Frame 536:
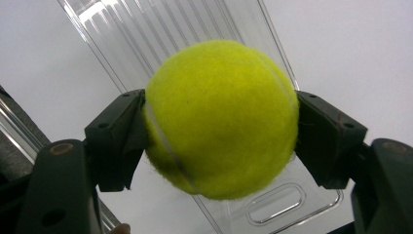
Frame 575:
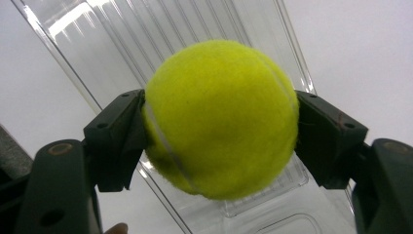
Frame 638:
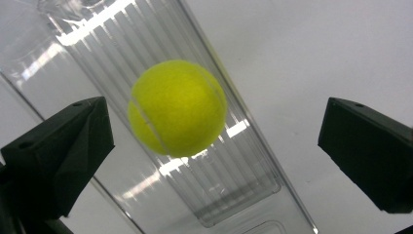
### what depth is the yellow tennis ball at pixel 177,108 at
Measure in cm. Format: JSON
{"result_cm": 11.7}

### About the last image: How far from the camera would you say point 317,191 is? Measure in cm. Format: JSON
{"result_cm": 21.3}

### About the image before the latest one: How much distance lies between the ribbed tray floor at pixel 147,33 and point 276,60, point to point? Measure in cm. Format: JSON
{"result_cm": 10.2}

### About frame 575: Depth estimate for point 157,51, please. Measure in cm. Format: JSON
{"result_cm": 16.2}

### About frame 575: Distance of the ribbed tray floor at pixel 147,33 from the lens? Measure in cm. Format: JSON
{"result_cm": 15.7}

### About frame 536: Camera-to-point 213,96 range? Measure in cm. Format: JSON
{"result_cm": 5.9}

